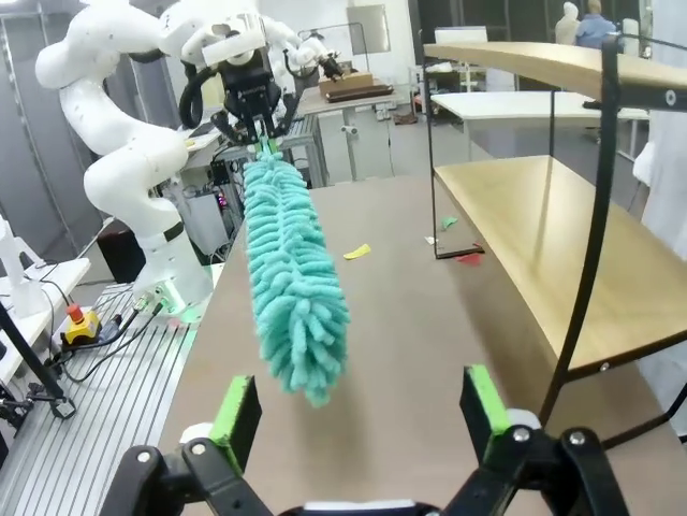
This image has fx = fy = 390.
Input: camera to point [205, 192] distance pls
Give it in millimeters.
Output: 2345
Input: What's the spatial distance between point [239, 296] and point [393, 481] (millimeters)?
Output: 410
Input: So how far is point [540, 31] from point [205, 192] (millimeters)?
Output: 6031
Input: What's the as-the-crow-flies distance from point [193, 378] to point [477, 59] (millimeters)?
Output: 504
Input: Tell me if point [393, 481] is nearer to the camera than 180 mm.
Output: No
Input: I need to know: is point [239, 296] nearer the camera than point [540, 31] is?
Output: Yes
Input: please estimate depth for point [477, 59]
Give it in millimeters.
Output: 285
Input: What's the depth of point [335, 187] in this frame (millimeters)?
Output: 976
